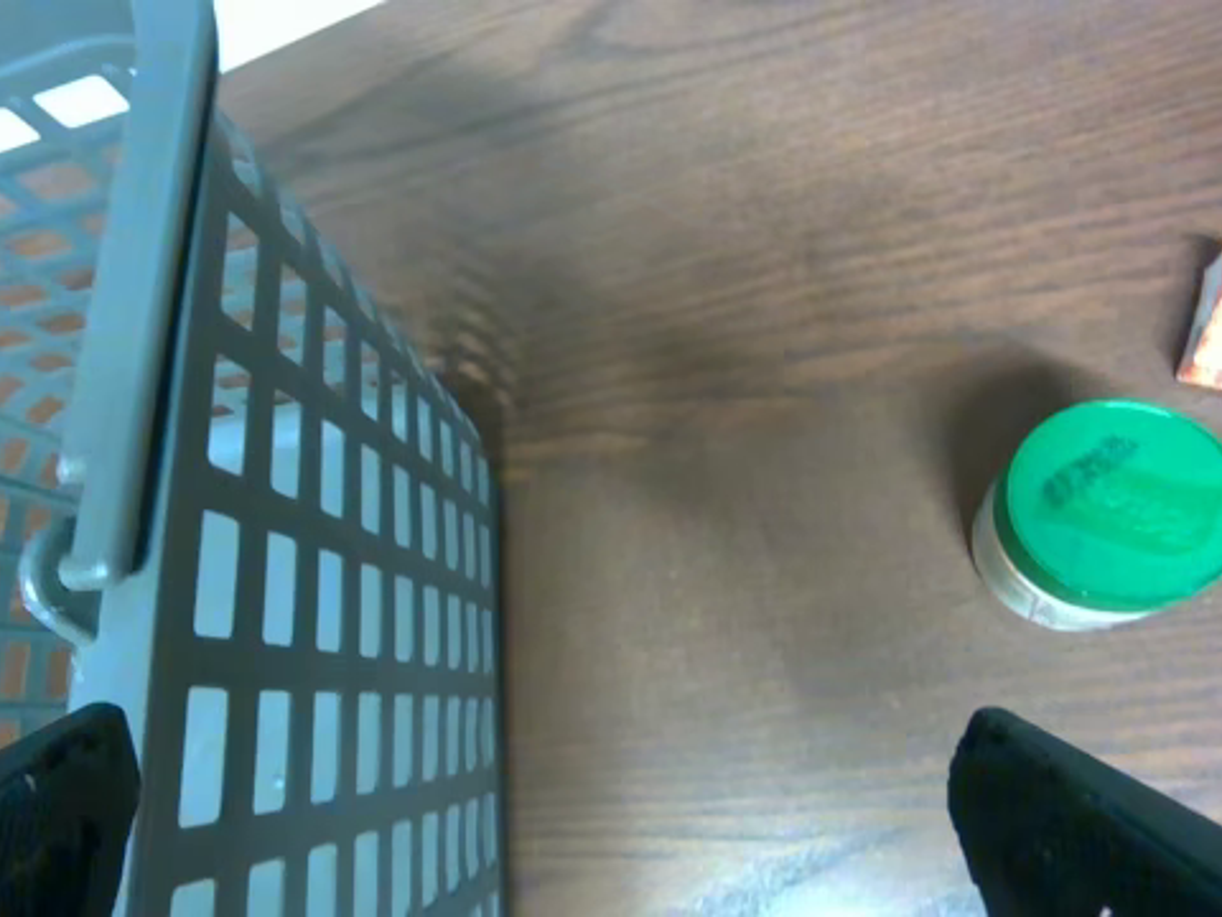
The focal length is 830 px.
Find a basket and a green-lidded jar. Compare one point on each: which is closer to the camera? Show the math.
Basket: pixel (95, 429), depth ≈ 13.1 cm
Green-lidded jar: pixel (1113, 520), depth ≈ 25.0 cm
Comparison: 13.1 < 25.0
Closer to the camera: basket
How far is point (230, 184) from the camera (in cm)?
18.9
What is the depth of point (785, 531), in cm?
36.7
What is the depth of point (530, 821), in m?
0.367
